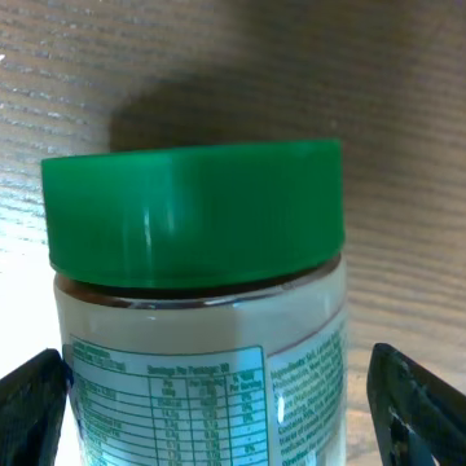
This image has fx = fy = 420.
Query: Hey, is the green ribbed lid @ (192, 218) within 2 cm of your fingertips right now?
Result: no
